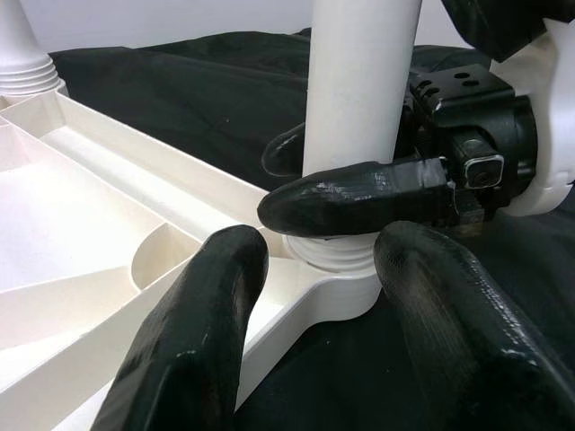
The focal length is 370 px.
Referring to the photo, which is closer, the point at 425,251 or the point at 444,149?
the point at 425,251

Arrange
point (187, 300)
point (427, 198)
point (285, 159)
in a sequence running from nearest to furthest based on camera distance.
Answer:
point (187, 300), point (427, 198), point (285, 159)

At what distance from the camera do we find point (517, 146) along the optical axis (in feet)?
0.418

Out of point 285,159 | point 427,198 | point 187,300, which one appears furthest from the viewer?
point 285,159

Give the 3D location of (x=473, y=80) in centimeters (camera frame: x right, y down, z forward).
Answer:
(6.8, -4.9, 13.3)

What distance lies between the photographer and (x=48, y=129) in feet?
1.052

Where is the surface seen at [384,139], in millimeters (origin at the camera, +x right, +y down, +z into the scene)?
(36, -28, 137)

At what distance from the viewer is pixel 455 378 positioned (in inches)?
2.44

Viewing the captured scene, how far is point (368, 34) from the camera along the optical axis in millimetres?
117

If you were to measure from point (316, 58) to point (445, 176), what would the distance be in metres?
0.061

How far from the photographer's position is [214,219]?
217 mm

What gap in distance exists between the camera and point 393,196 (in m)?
0.124

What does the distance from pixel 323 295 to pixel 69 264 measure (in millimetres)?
143

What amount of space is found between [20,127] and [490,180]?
33.9 cm

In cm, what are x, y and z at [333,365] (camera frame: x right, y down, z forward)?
(2.1, 7.0, 17.0)

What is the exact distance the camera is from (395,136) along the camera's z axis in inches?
5.57

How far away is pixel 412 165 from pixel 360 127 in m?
0.023

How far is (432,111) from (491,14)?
1.29 inches

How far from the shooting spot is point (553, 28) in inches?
4.27

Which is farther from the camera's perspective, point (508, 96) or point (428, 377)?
point (508, 96)

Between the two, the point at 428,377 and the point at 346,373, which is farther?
the point at 346,373

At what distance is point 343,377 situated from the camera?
0.166 metres

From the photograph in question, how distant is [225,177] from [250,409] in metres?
0.117
